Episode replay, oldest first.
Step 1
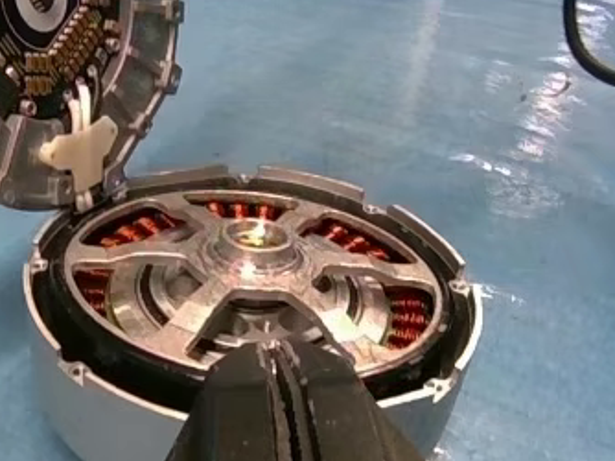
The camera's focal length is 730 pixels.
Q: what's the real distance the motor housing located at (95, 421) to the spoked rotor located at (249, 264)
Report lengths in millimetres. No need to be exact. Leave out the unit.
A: 47
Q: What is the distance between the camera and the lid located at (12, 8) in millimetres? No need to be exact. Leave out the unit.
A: 144
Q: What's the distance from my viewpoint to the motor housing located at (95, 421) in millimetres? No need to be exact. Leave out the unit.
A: 120
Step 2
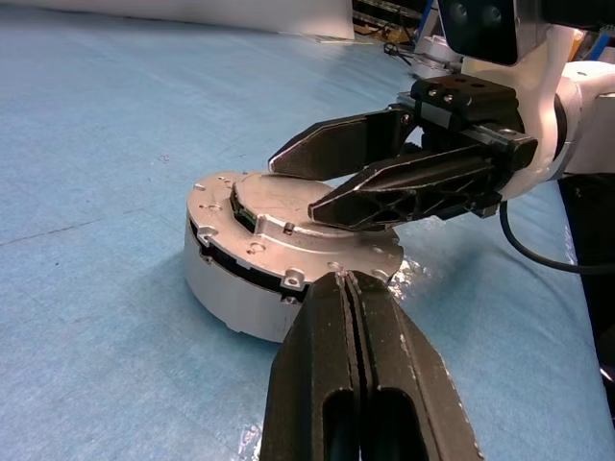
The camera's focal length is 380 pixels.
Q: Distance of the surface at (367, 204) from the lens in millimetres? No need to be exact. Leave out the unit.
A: 136
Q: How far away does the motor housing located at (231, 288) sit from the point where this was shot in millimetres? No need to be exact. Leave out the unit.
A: 133
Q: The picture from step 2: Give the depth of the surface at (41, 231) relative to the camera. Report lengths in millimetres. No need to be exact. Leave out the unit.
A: 167
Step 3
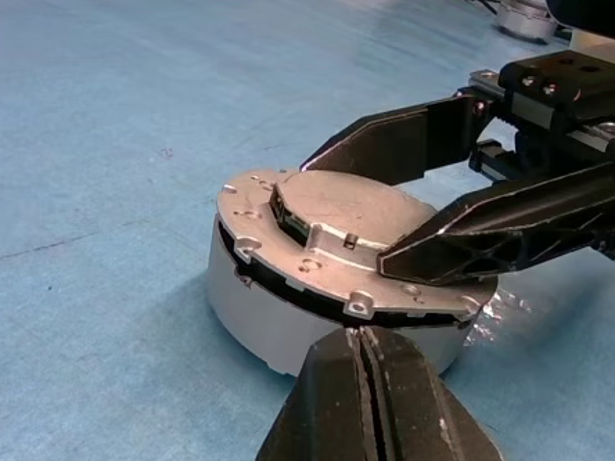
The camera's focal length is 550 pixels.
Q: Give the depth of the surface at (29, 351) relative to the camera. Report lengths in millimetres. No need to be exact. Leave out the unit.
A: 154
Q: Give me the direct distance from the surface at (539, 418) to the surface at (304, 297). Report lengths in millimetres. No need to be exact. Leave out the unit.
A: 95
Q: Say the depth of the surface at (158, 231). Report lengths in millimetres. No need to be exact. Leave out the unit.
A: 216
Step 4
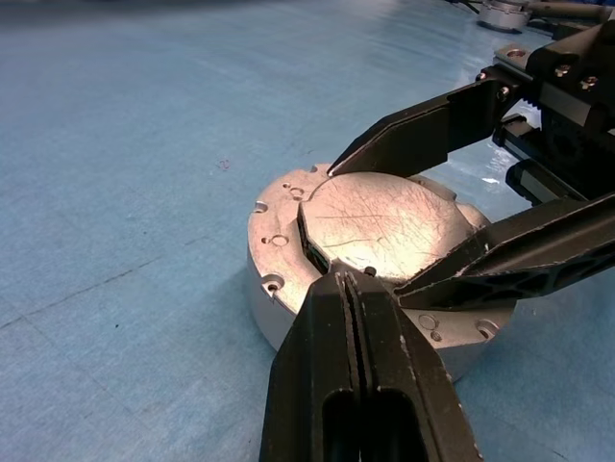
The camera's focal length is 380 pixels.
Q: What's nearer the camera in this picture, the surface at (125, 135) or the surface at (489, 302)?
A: surface at (489, 302)
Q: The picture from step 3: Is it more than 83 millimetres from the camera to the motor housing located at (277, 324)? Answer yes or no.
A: yes
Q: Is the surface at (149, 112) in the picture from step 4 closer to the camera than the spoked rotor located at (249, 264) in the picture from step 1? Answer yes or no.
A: no
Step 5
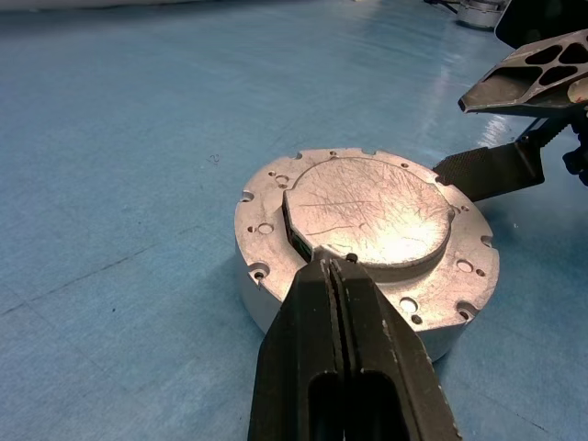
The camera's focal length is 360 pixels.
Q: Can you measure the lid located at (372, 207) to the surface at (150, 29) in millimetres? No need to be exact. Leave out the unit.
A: 394
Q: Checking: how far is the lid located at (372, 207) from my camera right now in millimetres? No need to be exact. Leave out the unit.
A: 125
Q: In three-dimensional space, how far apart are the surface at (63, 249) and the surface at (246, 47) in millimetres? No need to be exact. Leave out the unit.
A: 325
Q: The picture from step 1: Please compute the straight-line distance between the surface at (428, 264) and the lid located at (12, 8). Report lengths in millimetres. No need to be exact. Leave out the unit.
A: 105
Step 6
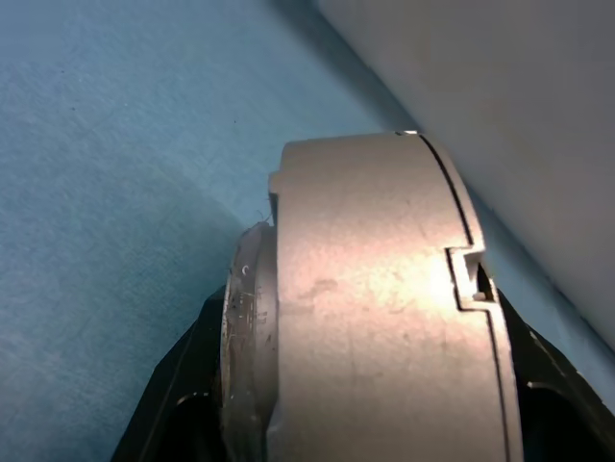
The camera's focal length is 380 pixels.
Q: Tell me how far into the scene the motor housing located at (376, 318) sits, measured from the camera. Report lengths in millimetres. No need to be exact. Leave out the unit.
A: 58
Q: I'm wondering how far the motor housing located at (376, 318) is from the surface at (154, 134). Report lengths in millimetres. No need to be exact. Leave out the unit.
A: 104
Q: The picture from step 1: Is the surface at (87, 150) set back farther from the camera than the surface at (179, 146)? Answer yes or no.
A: no
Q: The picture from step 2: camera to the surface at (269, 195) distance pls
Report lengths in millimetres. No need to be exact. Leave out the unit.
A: 153
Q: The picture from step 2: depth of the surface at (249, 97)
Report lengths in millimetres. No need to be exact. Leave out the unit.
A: 397
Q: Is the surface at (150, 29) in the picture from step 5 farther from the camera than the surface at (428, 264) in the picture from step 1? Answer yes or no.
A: yes
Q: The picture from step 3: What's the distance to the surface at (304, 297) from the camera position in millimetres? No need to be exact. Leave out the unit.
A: 148
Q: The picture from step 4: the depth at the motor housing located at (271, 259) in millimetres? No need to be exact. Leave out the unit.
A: 110
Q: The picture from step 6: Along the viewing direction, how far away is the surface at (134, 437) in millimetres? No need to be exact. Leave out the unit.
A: 59
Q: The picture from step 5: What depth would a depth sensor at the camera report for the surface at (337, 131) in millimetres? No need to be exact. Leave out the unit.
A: 267
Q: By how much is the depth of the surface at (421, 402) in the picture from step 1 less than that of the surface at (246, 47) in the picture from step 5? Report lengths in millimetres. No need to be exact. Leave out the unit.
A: 270
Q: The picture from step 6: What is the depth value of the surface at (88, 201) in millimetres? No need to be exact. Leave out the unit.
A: 102
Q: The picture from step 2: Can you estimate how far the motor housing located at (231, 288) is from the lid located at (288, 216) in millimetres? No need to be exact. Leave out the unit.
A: 33
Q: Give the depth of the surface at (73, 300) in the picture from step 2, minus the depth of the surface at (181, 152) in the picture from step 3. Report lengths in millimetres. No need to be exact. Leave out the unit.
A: -133
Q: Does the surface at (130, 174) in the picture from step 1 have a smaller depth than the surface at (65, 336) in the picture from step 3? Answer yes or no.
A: no
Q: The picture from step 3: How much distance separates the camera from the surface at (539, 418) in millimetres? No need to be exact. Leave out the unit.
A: 178
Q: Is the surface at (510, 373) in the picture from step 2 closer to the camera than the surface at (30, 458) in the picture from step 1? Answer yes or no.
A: no
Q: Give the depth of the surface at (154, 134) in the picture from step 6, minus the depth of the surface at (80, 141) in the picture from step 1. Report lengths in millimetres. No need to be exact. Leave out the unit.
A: -33
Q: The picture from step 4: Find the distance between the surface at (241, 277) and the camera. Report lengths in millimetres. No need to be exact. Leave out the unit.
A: 155
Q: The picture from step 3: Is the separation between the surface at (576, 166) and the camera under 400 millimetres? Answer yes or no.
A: yes
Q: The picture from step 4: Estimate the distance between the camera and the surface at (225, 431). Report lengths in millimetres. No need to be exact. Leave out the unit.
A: 110
